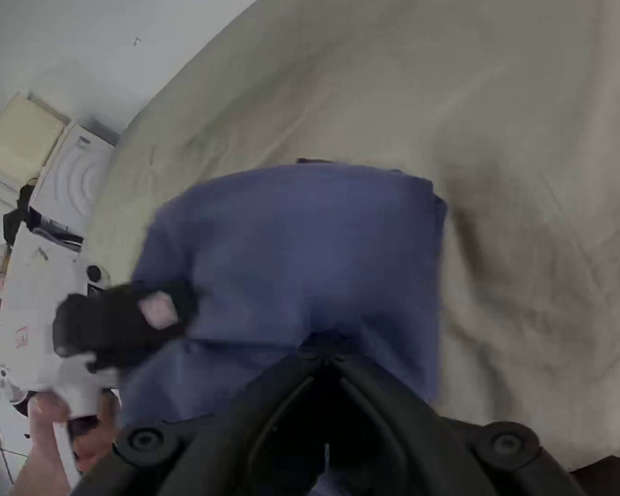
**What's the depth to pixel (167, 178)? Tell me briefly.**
The camera is separated from pixel (167, 178) by 31.1cm.

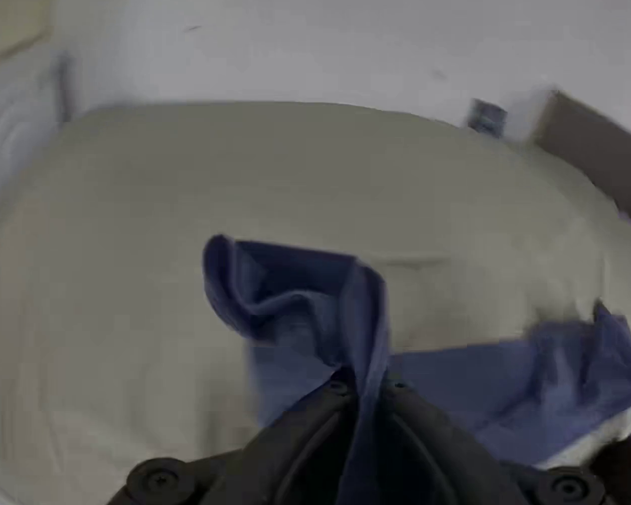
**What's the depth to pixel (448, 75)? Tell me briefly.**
The camera is separated from pixel (448, 75) by 92.2cm.

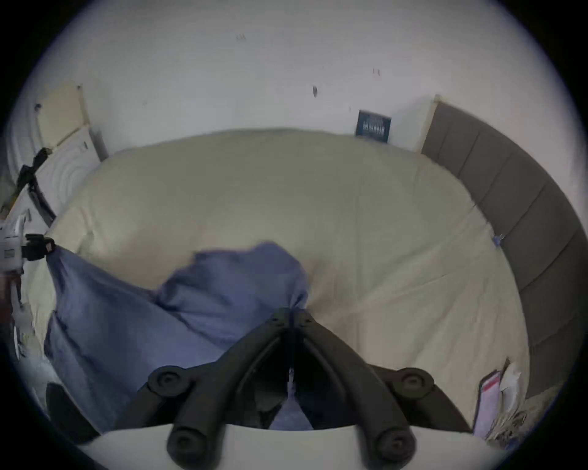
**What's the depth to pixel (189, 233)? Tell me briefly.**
The camera is separated from pixel (189, 233) by 28.0cm.

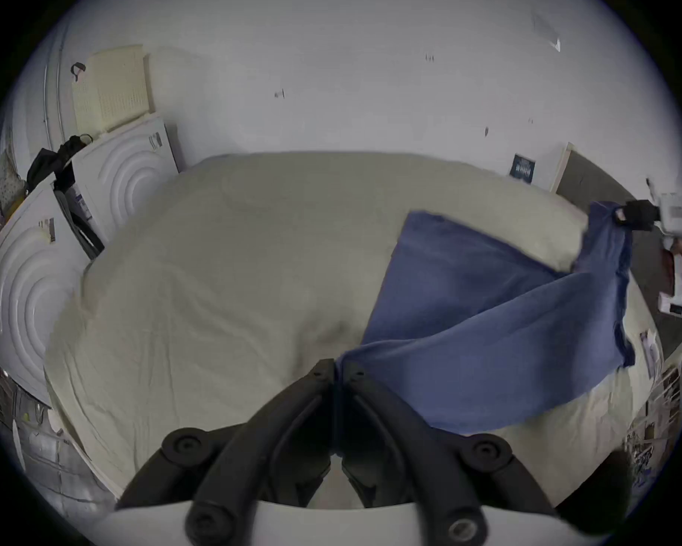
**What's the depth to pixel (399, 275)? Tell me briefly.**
The camera is separated from pixel (399, 275) by 31.4cm.

